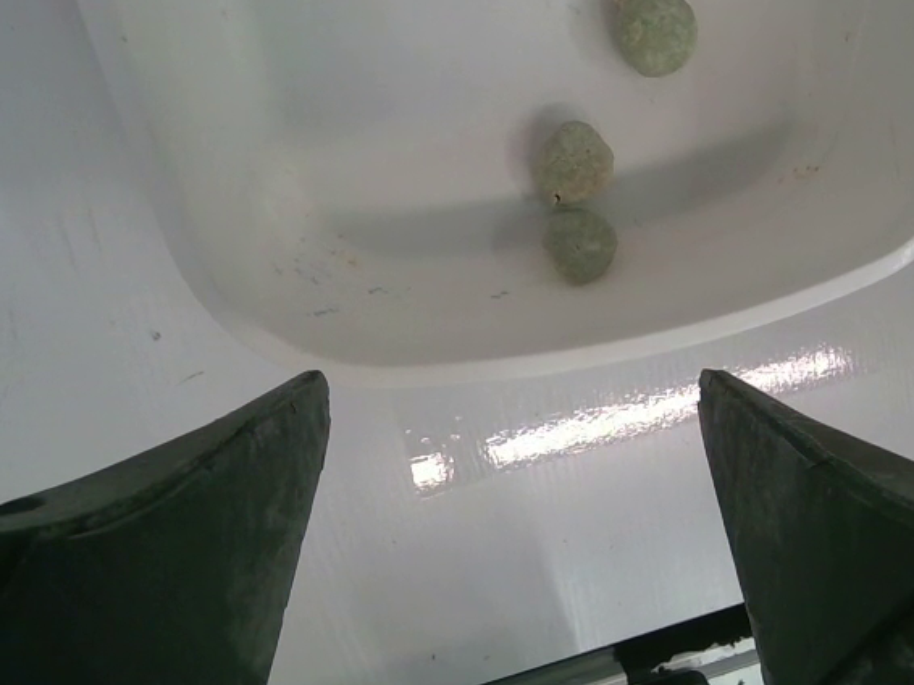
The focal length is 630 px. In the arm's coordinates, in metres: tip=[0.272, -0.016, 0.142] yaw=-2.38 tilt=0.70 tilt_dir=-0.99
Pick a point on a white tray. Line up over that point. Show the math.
White tray: at (339, 92)
Spot straight below the gripper: (479, 314)
Error right in the image ≈ -0.051 m
Error up in the image ≈ 0.084 m
Image right, in the arm's axes = (cos(yaw), sin(yaw)) = (cos(-2.38), sin(-2.38)) = (-0.724, -0.690)
Image up, in the arm's axes = (-sin(yaw), cos(yaw)) = (0.690, -0.724)
Move = error right × image right + error up × image up = -0.051 × (-0.724, -0.690) + 0.084 × (0.690, -0.724) = (0.095, -0.026) m
Target = tip + move = (0.272, -0.016) + (0.095, -0.026) = (0.367, -0.042) m
Length of the move = √(0.095² + (-0.026)²) = 0.098 m
Lined up before moving (within 0.02 m)? 0.098 ≥ 0.02, so no
